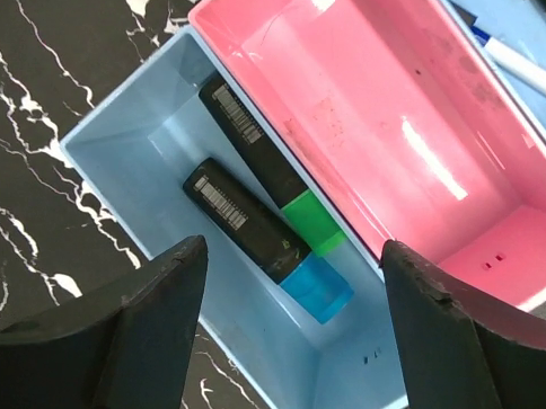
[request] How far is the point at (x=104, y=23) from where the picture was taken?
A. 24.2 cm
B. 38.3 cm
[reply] A. 24.2 cm
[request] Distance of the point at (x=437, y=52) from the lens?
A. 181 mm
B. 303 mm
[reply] A. 181 mm
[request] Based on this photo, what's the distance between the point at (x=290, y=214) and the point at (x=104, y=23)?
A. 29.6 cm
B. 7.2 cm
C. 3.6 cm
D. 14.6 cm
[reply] D. 14.6 cm
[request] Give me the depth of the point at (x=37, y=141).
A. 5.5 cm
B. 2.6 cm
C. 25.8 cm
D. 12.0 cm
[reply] C. 25.8 cm
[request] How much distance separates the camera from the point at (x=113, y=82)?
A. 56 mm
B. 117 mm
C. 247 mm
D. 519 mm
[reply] C. 247 mm
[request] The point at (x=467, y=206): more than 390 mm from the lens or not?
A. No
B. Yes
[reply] A. No
